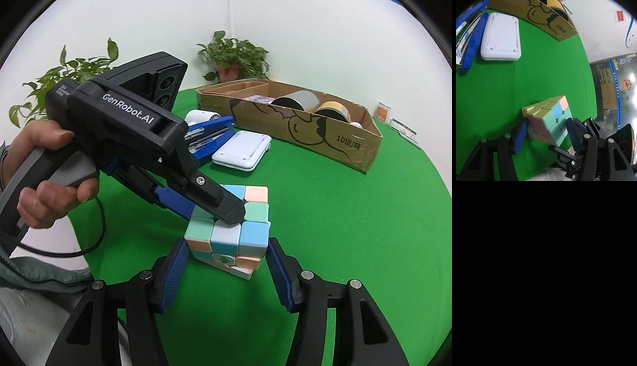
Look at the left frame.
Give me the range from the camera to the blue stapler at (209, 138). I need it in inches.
It's 11.1 inches away.
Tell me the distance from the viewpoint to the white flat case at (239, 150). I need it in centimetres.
I'd estimate 26.0 centimetres.
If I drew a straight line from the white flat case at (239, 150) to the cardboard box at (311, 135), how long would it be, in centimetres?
I get 14.0 centimetres.
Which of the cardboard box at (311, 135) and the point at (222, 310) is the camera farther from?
The more distant is the cardboard box at (311, 135).
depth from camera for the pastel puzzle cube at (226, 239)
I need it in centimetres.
Estimated at 11.6 centimetres.
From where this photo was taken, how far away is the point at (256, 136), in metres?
Depth: 0.291 metres.
